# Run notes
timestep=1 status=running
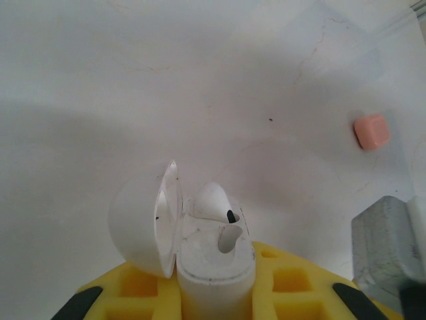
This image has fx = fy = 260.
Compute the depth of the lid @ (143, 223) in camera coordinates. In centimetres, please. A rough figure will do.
About 6 cm
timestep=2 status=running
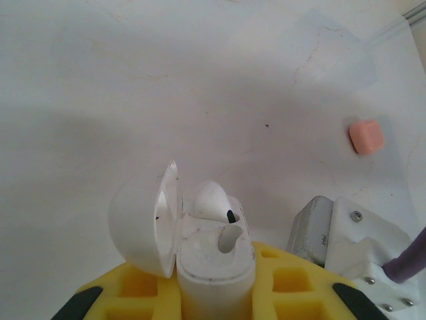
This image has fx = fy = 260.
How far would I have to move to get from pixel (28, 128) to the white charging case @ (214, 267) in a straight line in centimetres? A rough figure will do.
About 13 cm
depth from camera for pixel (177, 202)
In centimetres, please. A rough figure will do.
About 8 cm
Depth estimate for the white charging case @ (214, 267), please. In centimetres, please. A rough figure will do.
About 6 cm
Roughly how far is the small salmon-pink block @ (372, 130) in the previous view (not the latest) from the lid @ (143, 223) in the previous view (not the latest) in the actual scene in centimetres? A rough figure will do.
About 34 cm
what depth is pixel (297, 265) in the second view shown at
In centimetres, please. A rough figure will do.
About 7 cm
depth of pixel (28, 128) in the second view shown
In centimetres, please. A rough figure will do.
About 14 cm
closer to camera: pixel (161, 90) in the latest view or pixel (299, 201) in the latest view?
Pixel (161, 90) in the latest view
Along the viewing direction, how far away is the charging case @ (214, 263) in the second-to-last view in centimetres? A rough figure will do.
About 6 cm
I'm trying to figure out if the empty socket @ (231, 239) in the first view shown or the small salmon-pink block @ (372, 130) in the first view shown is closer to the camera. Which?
The empty socket
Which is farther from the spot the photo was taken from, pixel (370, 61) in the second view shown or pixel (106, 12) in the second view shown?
Pixel (370, 61) in the second view shown
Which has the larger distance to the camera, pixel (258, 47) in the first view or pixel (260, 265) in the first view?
Pixel (258, 47) in the first view
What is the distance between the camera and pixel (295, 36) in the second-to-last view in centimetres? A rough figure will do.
About 31 cm
